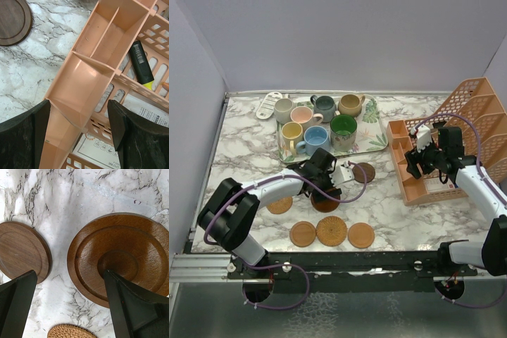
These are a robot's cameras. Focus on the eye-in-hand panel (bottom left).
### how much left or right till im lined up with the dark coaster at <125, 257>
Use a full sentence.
The off-center distance of the dark coaster at <125, 257> from the gripper centerline is 2.2 in to the right.

